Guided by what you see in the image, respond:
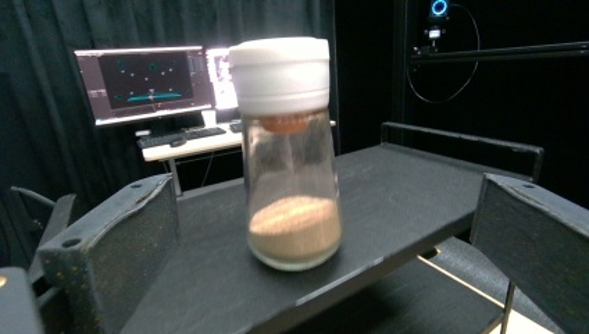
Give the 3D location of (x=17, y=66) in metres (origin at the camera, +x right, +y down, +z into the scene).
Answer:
(-1.369, -0.500, 1.481)

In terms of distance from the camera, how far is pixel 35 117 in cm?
155.1

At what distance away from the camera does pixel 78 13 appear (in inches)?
60.78

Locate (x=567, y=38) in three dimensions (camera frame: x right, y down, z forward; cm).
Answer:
(84.7, -40.0, 93.2)

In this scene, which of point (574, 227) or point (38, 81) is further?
point (38, 81)

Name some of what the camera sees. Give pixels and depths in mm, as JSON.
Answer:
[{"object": "desk", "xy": [195, 145], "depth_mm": 1475}, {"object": "jar", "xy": [292, 155], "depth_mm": 166}]

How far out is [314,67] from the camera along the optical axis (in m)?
0.162

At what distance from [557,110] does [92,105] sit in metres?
1.926

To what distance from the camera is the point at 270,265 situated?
193 mm

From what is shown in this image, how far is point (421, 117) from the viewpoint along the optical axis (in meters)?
1.425

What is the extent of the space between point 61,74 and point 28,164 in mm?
491

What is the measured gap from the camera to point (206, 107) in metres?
1.780

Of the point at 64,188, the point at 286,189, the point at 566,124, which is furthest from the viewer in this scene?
the point at 64,188

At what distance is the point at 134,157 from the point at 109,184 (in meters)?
0.207

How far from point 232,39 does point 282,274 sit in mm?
1893

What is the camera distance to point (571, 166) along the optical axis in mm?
967

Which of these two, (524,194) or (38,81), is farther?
(38,81)

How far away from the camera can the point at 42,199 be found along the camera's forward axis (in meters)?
1.067
